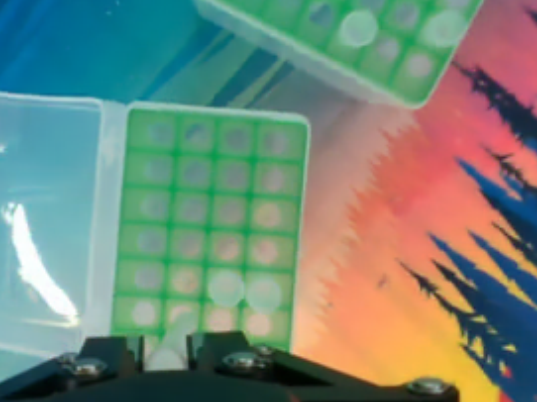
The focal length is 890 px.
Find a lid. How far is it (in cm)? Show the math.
Pixel: (22, 210)
Endpoints: (9, 348), (29, 96)
Size in pixels = √((29 − 9)² + (348 − 96)²) = 253 px
Real size ≈ 15.5 cm
Depth = focal length × real size ÷ size in pixels = 890 × 15.5 ÷ 253 = 54.5 cm
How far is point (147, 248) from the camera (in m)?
0.412
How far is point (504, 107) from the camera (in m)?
0.541
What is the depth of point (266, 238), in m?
0.410
